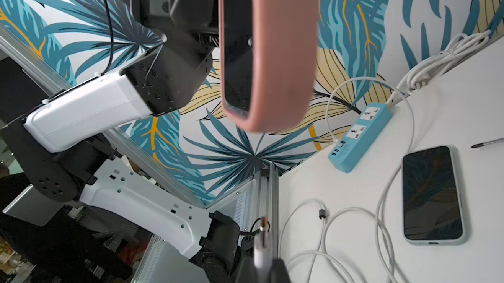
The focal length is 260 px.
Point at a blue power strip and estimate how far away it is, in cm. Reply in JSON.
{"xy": [345, 155], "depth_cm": 52.2}
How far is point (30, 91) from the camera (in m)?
0.740
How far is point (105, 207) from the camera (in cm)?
37.1
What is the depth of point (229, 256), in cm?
43.7
